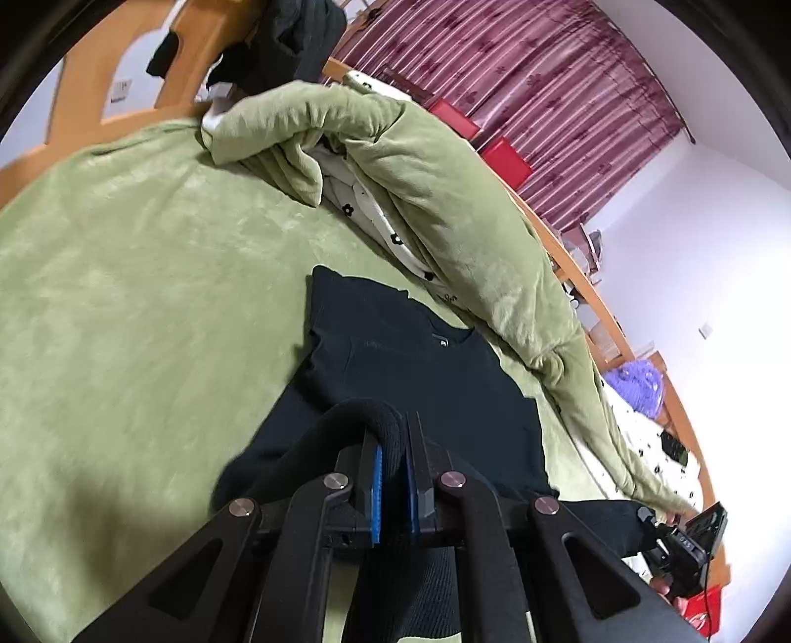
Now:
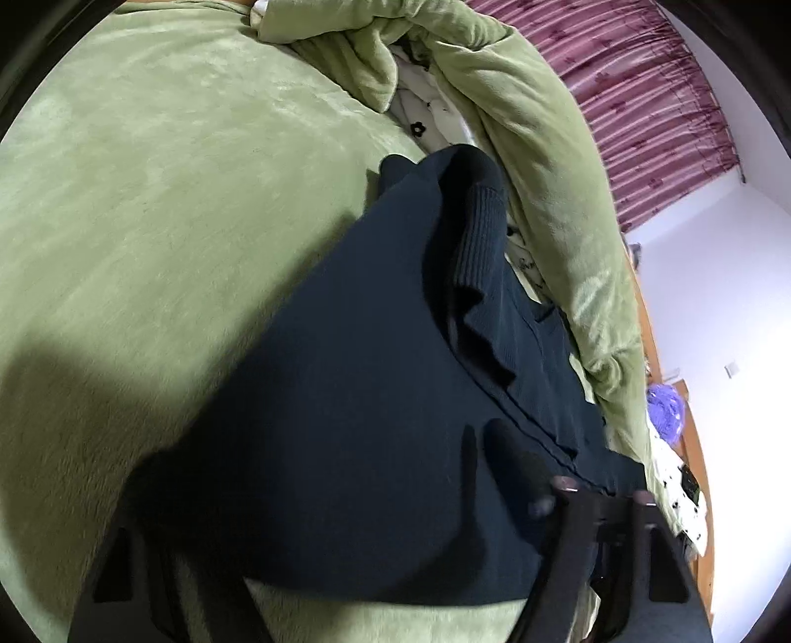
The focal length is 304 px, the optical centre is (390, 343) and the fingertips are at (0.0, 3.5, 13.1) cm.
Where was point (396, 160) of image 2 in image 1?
[322, 267]
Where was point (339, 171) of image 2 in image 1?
[287, 291]
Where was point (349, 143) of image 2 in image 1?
[293, 260]
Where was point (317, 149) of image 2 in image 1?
[271, 279]
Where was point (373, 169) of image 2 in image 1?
[309, 273]
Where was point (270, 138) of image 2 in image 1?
[241, 284]
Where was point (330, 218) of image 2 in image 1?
[283, 341]
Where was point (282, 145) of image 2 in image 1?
[249, 288]
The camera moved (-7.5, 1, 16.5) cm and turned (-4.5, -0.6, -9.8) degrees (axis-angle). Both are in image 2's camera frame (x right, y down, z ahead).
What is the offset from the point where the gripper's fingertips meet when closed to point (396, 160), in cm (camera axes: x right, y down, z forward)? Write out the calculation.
Match in image 1: (322, 267)
Lens distortion: too large to triangulate
Depth by eye ≈ 22.9 cm
Right of the camera ≈ 0.5 cm
Down from the camera ≈ -15.8 cm
Offset = (right, down, depth) − fingertips = (0.5, -15.8, 22.9) − (0.0, 3.5, 13.1) = (0.5, -19.3, 9.8) cm
Would closing now pinch that exact spot? no
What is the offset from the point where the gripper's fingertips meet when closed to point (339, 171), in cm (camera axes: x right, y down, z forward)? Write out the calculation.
Match in image 1: (287, 291)
Lens distortion: too large to triangulate
Depth by eye ≈ 20.1 cm
Right of the camera ≈ -3.9 cm
Down from the camera ≈ -12.9 cm
Offset = (right, down, depth) − fingertips = (-3.9, -12.9, 20.1) − (0.0, 3.5, 13.1) = (-3.9, -16.4, 7.0) cm
Would closing now pinch that exact spot? no
